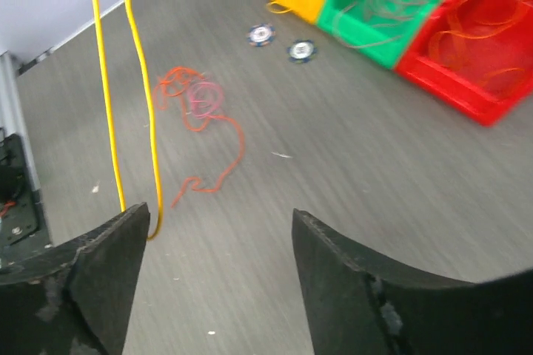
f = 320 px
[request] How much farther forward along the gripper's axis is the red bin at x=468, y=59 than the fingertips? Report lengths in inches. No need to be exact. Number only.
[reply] 11
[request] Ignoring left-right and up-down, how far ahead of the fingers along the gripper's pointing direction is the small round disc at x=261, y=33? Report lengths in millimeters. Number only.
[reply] 398
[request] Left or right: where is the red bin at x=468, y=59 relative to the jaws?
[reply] right
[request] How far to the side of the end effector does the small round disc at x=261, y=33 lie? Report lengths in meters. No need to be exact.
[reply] right: 0.06
